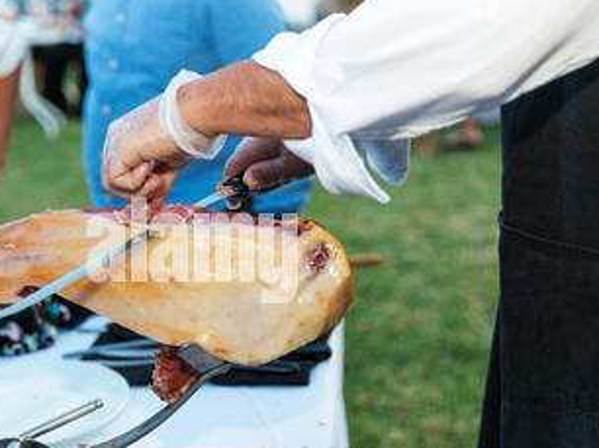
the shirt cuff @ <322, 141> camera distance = 4.0 ft
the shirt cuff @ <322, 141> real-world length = 0.6 ft
